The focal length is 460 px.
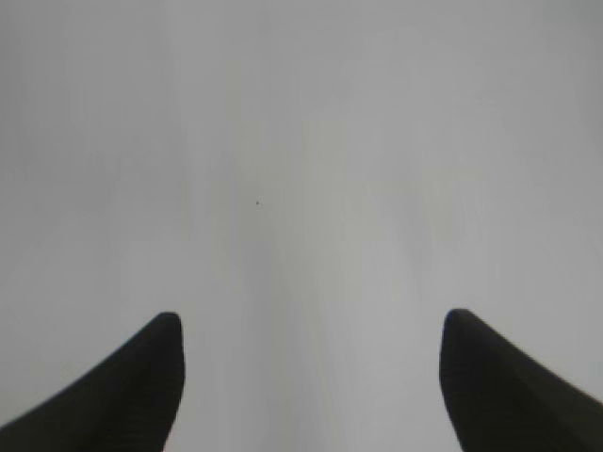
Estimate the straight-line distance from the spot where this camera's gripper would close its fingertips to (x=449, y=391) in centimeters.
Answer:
3.5

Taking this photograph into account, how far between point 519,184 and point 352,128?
0.320 feet

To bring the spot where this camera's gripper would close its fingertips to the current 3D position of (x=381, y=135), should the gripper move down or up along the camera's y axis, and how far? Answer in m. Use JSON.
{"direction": "up", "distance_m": 0.078}

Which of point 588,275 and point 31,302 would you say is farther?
point 31,302

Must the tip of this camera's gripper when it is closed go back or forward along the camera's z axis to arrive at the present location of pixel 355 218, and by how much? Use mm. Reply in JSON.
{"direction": "forward", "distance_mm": 159}

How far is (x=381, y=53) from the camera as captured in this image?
27.1 cm

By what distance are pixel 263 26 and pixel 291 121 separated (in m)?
0.062

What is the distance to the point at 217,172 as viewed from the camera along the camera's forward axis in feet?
0.992

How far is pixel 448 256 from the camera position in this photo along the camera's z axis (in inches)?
10.43

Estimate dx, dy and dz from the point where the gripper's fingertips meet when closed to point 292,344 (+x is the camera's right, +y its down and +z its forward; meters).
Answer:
(-0.010, 0.051, 0.173)

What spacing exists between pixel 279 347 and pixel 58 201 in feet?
0.626

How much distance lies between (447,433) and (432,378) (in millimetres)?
32

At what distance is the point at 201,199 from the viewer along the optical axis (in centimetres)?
30.6

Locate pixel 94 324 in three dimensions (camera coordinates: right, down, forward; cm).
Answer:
(-14.9, 7.9, 33.2)

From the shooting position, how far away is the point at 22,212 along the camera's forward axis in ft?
1.132

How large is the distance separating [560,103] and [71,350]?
0.354m

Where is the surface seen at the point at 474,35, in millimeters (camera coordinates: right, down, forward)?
(94, -98, 257)

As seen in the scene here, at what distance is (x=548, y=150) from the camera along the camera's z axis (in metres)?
0.248

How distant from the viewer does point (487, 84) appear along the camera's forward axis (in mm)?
255

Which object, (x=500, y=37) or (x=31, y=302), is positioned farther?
(x=31, y=302)

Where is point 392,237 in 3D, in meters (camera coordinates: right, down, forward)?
(0.052, 0.015, 0.273)

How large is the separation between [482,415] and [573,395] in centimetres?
2.1

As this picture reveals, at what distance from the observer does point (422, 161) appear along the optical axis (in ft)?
0.875

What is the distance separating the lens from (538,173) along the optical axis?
9.86 inches
